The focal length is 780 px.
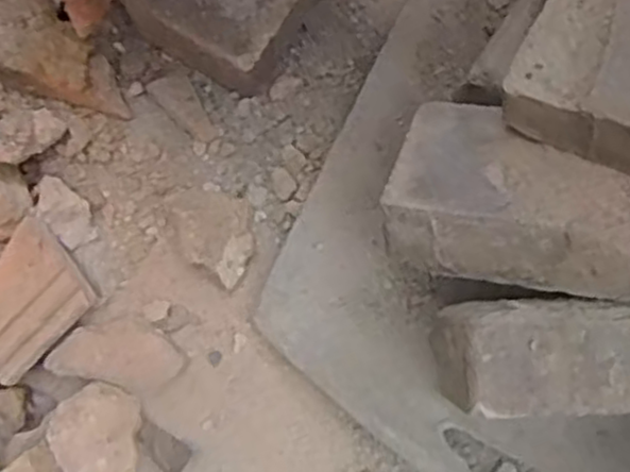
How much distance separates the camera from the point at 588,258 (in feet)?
1.460

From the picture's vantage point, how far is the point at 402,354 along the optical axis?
0.547 meters

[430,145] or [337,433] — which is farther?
[337,433]

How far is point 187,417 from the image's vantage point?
0.545 m

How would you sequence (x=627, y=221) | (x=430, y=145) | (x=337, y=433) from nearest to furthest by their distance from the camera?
(x=627, y=221), (x=430, y=145), (x=337, y=433)

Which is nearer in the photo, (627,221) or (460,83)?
(627,221)

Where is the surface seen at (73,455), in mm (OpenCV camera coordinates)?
(-155, 140, 504)

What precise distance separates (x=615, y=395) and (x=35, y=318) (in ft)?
1.240

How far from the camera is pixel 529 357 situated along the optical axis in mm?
445

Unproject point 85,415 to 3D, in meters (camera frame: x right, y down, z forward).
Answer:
(-0.150, 0.117, 0.513)

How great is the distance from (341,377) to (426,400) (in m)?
0.059

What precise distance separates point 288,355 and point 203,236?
100 millimetres

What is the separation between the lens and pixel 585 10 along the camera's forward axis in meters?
0.443

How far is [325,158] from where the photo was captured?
57.4 cm

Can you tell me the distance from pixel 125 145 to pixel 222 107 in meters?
0.077

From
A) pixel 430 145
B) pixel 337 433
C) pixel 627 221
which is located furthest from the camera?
pixel 337 433

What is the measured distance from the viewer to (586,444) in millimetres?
531

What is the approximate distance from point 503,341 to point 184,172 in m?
0.265

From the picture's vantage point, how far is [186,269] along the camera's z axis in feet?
1.851

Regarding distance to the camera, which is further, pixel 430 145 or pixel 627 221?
pixel 430 145

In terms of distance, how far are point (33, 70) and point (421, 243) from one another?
0.940ft

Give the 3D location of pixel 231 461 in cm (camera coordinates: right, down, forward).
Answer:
(-5.8, 15.5, 54.3)

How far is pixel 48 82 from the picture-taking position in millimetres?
533
